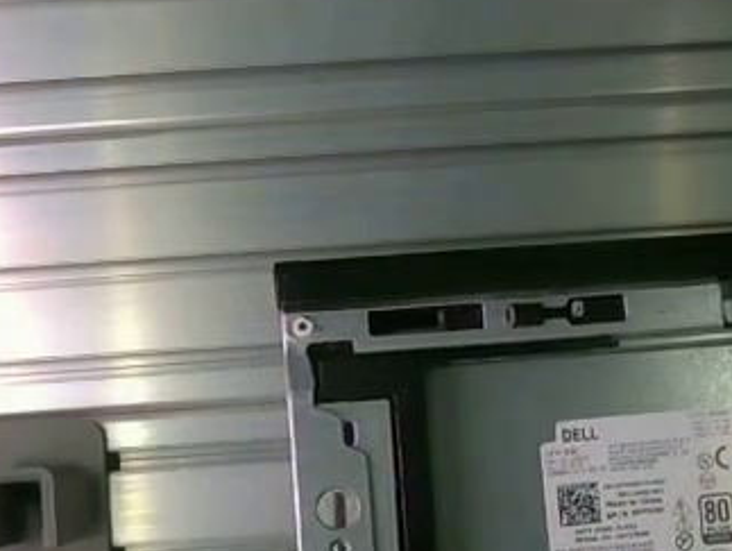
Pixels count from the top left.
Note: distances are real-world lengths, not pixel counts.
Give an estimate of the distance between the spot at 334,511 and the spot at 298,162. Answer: 217 mm
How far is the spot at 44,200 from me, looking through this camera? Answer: 379 mm
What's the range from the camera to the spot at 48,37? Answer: 391 mm
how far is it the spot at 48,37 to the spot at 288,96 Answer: 105 mm
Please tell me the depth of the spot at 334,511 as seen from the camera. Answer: 196 mm
